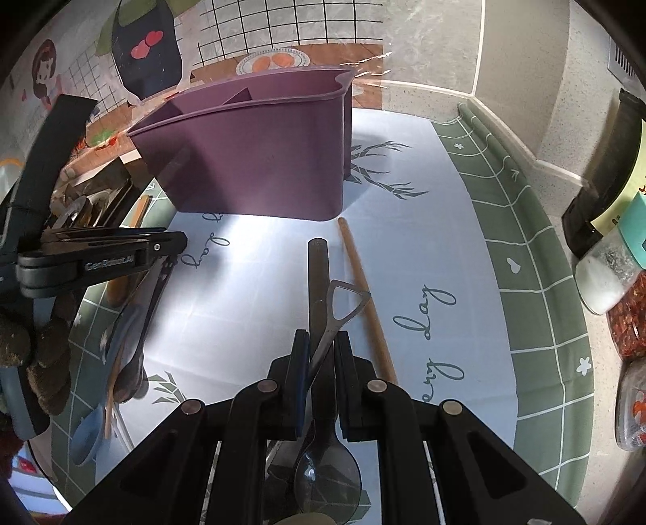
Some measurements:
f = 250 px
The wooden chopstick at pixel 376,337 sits 14.4 cm from the camera.
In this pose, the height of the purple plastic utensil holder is 10.5 cm.
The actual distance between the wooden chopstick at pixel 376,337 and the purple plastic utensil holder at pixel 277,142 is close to 13.5 cm.
